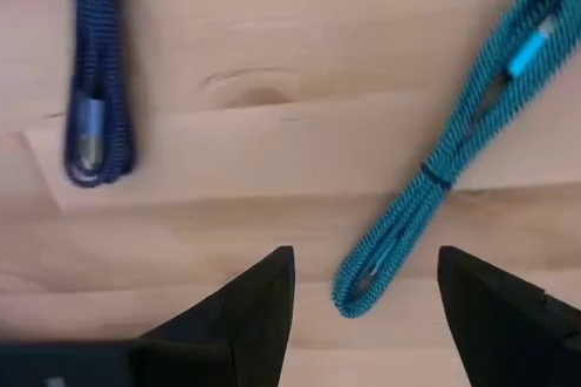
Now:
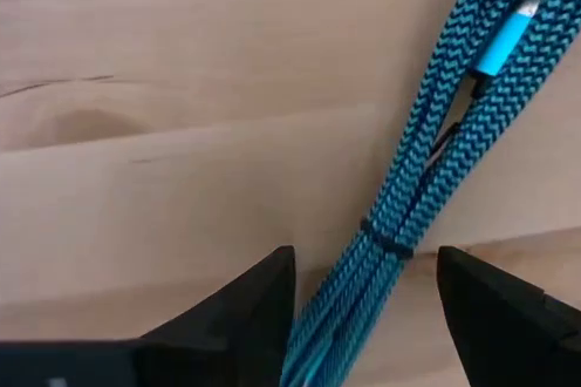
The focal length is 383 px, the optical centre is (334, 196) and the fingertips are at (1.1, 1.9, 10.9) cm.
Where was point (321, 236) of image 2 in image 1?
[395, 171]
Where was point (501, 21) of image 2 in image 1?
[526, 36]
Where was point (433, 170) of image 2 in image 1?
[470, 135]
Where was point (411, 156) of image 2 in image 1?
[456, 124]
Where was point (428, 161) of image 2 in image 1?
[466, 129]
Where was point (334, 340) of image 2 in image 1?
[396, 240]
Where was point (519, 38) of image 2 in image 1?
[537, 48]
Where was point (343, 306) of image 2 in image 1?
[405, 215]
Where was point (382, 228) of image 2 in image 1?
[433, 169]
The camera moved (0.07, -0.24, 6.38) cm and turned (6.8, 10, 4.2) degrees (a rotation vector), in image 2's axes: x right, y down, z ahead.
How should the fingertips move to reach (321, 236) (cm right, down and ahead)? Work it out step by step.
Same point in image 1: (395, 171)
Lens distortion: small
Corrected for the turn = (395, 171) rotated by (-6.8, -10, -4.2) degrees = (327, 215)
Shift in y = 215 - 236 = -21 px
Pixels from centre = 215 - 196 = 19 px
Depth = (focal length * move down - pixels from centre * move ahead) / shift = (383 * (-0.24) - 19 * 6.38) / (-21) = (-91.92 - 121.22) / (-21) = -213.14 / (-21) = 10.1 cm
Right of the camera = (x - centre x) * depth / focal length = (321 - 334) * 10.1 / 383 = -0.3 cm
Down from the camera = (y - centre y) * depth / focal length = (236 - 196) * 10.1 / 383 = 1.1 cm
Offset = (right, down, depth) - fingertips = (-0.3, 1.1, 10.1) - (1.1, 1.9, 10.9) = (-1.4, -0.8, -0.8) cm
Would the fingertips close on that exact spot? maybe
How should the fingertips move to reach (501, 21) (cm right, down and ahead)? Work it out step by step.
Same point in image 1: (526, 36)
Lens distortion: small
Corrected for the turn = (526, 36) rotated by (-6.8, -10, -4.2) degrees = (433, 86)
Shift in x = 433 - 501 = -68 px
Pixels from centre = 433 - 334 = 99 px
Depth = (focal length * move right - pixels from centre * move ahead) / shift = (383 * 0.07 - 99 * 6.38) / (-68) = (26.81 - 631.62) / (-68) = -604.81 / (-68) = 8.9 cm
Right of the camera = (x - centre x) * depth / focal length = (501 - 334) * 8.9 / 383 = 3.9 cm
Down from the camera = (y - centre y) * depth / focal length = (21 - 196) * 8.9 / 383 = -4.1 cm
Offset = (right, down, depth) - fingertips = (3.9, -4.1, 8.9) - (1.1, 1.9, 10.9) = (2.8, -6.0, -2.0) cm
Would the fingertips close on that exact spot? no
